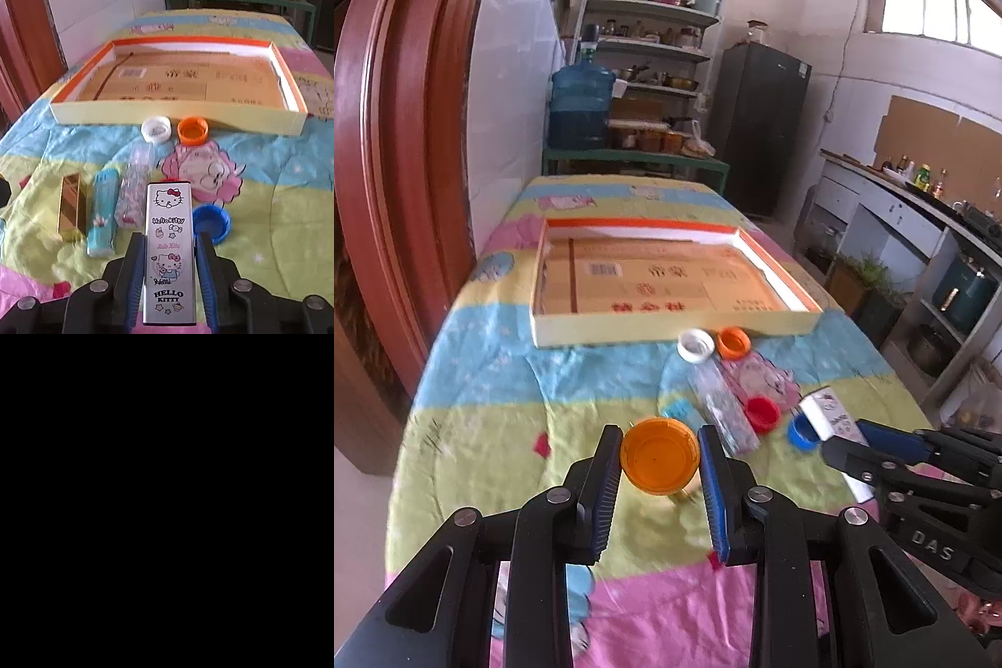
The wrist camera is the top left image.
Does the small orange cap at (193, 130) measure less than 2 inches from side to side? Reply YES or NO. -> YES
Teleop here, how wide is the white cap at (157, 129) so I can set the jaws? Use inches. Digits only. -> 1.3
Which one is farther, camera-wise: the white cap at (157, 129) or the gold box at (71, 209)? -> white cap
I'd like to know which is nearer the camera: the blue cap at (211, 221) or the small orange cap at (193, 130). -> blue cap
